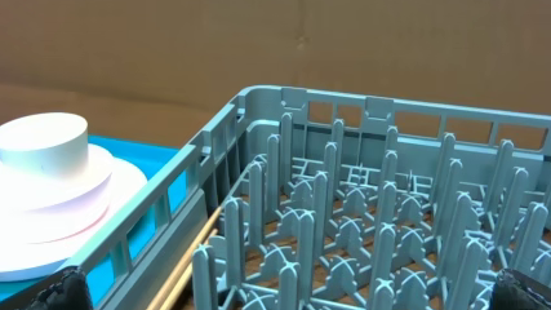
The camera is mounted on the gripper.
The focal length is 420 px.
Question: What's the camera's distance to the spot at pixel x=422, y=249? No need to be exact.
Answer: 0.36 metres

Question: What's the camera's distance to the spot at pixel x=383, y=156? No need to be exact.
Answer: 0.46 metres

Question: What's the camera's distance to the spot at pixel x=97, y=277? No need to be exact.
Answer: 0.35 metres

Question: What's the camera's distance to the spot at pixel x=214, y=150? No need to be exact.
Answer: 0.39 metres

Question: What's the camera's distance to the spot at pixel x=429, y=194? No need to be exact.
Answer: 0.44 metres

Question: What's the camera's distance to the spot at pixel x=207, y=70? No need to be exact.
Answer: 0.66 metres

